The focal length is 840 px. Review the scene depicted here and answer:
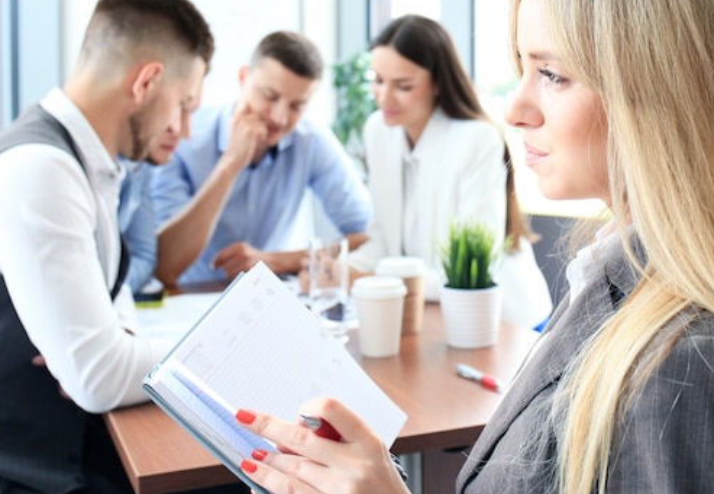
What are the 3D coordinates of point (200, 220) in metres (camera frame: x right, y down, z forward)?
(-0.51, -0.09, 2.73)

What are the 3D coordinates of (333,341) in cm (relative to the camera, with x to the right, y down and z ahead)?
(-3, 13, 116)

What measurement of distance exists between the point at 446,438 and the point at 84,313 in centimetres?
63

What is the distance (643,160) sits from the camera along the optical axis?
32.3 inches

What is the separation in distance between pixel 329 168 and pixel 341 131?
108cm

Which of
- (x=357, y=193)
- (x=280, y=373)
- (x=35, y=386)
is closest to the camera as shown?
(x=280, y=373)

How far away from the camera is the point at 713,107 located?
81 centimetres

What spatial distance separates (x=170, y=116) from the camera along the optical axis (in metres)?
1.95

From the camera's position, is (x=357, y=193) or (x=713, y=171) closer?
(x=713, y=171)

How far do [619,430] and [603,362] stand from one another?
0.07m

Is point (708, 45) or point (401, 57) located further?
point (401, 57)

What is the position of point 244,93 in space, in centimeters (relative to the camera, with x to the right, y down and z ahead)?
(-40, -55, 298)

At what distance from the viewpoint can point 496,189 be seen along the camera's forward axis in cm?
263

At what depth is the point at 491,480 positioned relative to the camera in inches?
33.9

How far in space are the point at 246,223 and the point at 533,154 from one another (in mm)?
2216

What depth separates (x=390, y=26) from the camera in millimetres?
2860

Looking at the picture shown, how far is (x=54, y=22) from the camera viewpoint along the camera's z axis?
11.7ft

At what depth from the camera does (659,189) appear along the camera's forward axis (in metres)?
0.81

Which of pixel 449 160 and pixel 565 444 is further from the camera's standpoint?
pixel 449 160

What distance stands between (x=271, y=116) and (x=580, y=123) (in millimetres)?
2136

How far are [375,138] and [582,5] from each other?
2.12m

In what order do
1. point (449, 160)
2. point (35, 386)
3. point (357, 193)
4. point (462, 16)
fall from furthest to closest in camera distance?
point (462, 16), point (357, 193), point (449, 160), point (35, 386)

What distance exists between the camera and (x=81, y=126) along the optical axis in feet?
5.47
